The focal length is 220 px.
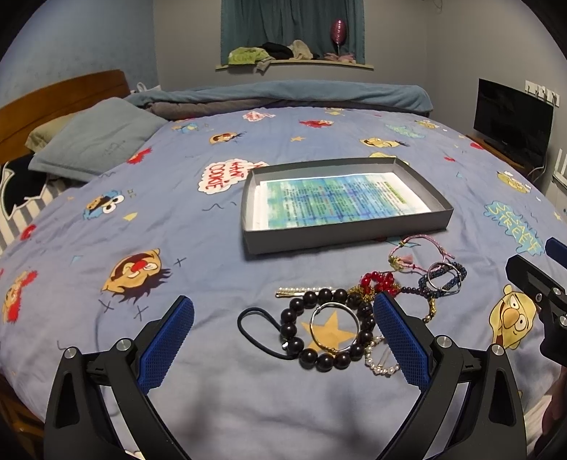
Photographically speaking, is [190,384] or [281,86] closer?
[190,384]

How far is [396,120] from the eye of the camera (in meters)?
0.83

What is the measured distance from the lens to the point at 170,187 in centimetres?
42.0

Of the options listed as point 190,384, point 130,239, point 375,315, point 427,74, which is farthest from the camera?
point 427,74

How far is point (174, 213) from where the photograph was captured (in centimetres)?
34.8

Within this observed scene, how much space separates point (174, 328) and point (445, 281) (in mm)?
260

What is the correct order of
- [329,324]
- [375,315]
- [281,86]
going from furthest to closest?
[281,86] → [329,324] → [375,315]

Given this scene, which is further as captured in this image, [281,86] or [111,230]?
[281,86]

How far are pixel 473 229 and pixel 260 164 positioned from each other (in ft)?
1.45

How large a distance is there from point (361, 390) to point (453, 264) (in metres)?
0.19

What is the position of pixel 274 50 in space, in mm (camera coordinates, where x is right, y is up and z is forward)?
(-90, 1860, 1759)

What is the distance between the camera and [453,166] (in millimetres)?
451

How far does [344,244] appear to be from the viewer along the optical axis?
0.882ft

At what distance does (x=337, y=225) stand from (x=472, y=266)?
0.632ft

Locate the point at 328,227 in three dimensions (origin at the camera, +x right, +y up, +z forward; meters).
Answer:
(0.050, 0.003, 0.248)

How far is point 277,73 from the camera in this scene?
1849 mm

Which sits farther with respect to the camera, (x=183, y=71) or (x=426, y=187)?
(x=183, y=71)

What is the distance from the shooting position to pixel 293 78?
1892 mm

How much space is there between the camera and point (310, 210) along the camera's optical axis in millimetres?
332

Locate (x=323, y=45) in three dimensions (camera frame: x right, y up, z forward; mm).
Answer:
(499, 2302, 2047)

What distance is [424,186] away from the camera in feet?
1.05

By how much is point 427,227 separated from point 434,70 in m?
2.48

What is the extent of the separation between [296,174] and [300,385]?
344mm
